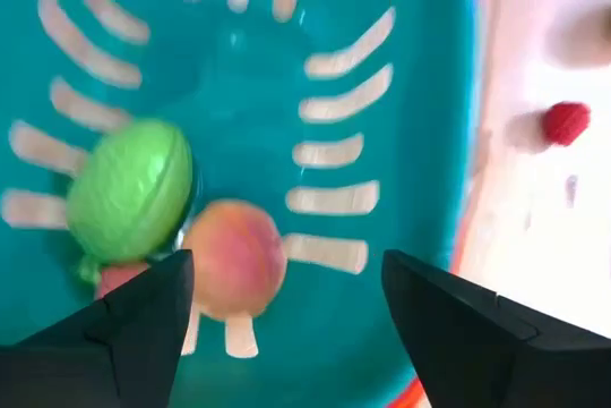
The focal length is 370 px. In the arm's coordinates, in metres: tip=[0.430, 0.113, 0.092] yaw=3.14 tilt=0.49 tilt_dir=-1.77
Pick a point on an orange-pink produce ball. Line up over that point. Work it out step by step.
Orange-pink produce ball: at (233, 239)
Where the gripper would land: (273, 259)
Gap right in the image ~ -0.019 m
Gap up in the image ~ 0.009 m
Image right, in the arm's axes = (cos(yaw), sin(yaw)) = (cos(3.14), sin(3.14)) = (-1.000, 0.002)
Image up, in the arm's axes = (-sin(yaw), cos(yaw)) = (-0.002, -1.000)
Move = gap right * image right + gap up * image up = -0.019 * (-1.000, 0.002) + 0.009 * (-0.002, -1.000) = (0.019, -0.009) m
Goal = tip + move = (0.430, 0.113) + (0.019, -0.009) = (0.449, 0.104) m
Distance to move = sqrt(0.019**2 + (-0.009)**2) = 0.021 m
Lined up before the move (within 0.02 m)? 0.021 >= 0.02, so no
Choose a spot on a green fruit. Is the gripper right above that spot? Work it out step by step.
Green fruit: at (132, 183)
Where the gripper would land: (273, 259)
Gap right in the image ~ -0.061 m
Gap up in the image ~ 0.032 m
Image right, in the arm's axes = (cos(yaw), sin(yaw)) = (cos(3.14), sin(3.14)) = (-1.000, 0.002)
Image up, in the arm's axes = (-sin(yaw), cos(yaw)) = (-0.002, -1.000)
Move = gap right * image right + gap up * image up = -0.061 * (-1.000, 0.002) + 0.032 * (-0.002, -1.000) = (0.061, -0.032) m
Goal = tip + move = (0.430, 0.113) + (0.061, -0.032) = (0.491, 0.081) m
Distance to move = sqrt(0.061**2 + (-0.032)**2) = 0.069 m
Lined up (within 0.02 m)? 0.069 >= 0.02, so no
